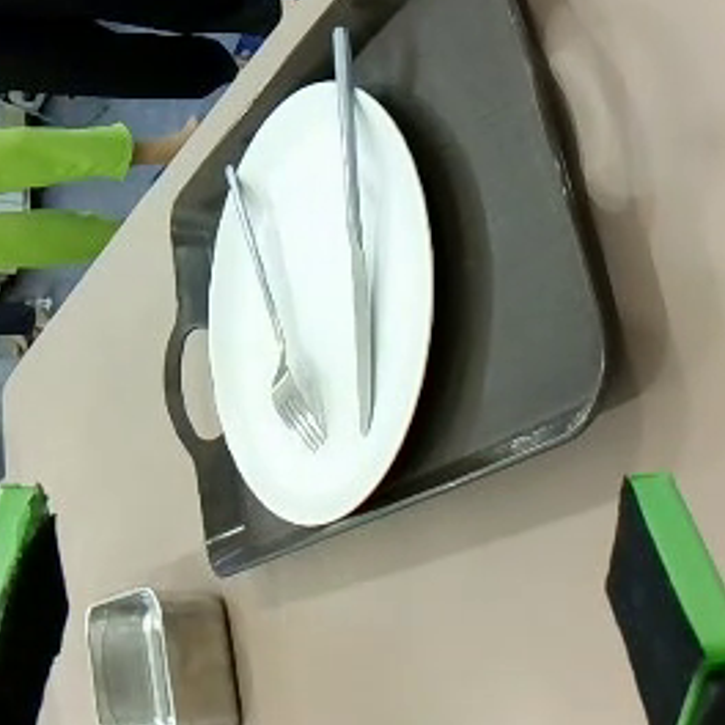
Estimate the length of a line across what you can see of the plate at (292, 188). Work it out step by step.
Real size ~ 25.8 cm
Opposite edges: (321, 83), (321, 523)
Apparent size = 523 - 83 = 440 px
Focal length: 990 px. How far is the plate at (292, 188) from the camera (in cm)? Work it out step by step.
Distance = focal length * real size / apparent size = 990 * 25.8 / 440 = 58.0 cm
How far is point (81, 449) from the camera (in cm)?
100.4
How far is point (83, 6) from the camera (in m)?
2.17
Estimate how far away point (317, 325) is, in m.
0.59
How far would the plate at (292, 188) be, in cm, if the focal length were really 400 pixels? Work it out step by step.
Distance = focal length * real size / apparent size = 400 * 25.8 / 440 = 23.5 cm
